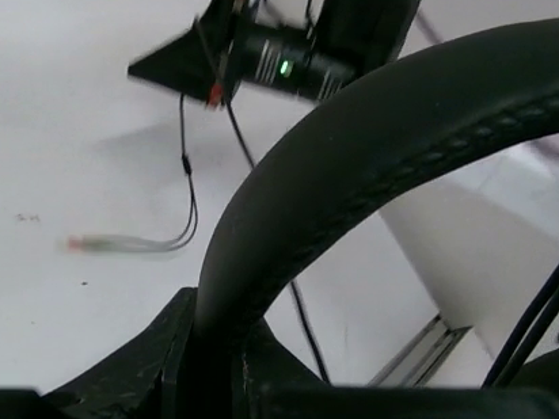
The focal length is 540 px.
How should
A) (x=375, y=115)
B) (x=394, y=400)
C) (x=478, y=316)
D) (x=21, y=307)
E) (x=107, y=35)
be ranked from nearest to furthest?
(x=394, y=400), (x=375, y=115), (x=21, y=307), (x=107, y=35), (x=478, y=316)

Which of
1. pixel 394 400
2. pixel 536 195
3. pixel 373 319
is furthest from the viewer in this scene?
pixel 373 319

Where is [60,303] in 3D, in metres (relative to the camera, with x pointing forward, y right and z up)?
(0.529, -0.226, -0.096)

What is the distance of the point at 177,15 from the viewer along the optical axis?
2.773ft

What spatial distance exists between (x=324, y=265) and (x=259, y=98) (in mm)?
292

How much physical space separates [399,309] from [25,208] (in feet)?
1.891

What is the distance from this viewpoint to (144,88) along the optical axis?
733 mm

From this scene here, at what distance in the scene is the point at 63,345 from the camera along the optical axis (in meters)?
0.512

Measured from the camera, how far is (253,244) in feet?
0.315

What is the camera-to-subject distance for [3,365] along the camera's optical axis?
46.9cm

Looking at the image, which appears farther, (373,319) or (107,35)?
(373,319)

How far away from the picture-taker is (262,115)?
86.0cm

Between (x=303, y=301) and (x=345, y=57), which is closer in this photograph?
(x=345, y=57)

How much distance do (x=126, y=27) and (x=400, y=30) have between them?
0.473 m

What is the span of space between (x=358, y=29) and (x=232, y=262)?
1.228 feet

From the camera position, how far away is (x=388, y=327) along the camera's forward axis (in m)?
0.821

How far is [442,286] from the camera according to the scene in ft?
3.125

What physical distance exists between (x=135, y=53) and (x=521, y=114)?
2.435 ft

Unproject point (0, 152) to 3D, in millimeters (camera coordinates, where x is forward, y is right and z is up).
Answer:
(563, -304, 63)

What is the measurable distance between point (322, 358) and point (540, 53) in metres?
0.664

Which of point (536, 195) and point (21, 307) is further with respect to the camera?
point (21, 307)

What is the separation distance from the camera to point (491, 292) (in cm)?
90.2

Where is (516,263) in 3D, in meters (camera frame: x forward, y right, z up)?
(0.862, 0.371, -0.087)
